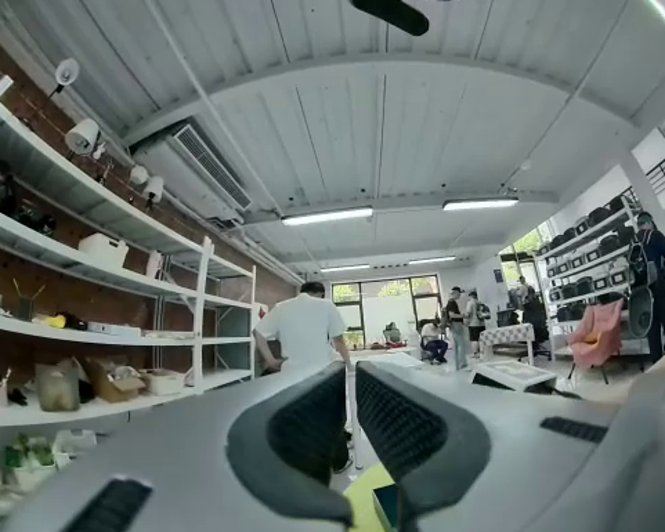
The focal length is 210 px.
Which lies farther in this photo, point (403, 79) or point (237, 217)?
point (237, 217)

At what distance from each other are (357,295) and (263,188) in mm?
3843

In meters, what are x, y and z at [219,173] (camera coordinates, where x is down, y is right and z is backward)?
(-0.913, -1.144, -1.880)

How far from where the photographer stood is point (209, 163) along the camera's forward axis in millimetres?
1732

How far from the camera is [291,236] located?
3.87m

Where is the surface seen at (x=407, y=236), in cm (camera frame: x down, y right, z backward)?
(-58.8, 149.9, -402.4)

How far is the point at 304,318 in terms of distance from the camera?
1343 mm

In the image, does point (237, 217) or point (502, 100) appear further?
point (237, 217)

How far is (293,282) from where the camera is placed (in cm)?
548.3

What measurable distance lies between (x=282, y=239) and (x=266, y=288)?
1094mm

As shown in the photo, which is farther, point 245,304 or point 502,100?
point 245,304

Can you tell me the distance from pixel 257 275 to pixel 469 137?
398.6 cm

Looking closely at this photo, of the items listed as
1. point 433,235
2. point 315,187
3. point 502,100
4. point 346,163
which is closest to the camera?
point 502,100

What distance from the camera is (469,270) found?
4653 mm

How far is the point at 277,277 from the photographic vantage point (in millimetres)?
4863

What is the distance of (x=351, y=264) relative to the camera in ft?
15.82

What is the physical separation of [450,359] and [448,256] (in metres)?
2.54

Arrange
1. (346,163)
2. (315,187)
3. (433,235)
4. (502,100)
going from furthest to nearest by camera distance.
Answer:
(433,235) → (315,187) → (346,163) → (502,100)

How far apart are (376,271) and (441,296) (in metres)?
1.71

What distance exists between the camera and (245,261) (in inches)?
141.93

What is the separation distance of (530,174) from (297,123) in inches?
124.03

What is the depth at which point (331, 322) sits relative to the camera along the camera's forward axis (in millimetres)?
1382

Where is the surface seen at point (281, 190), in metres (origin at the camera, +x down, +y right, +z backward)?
(-0.981, -0.672, -2.607)
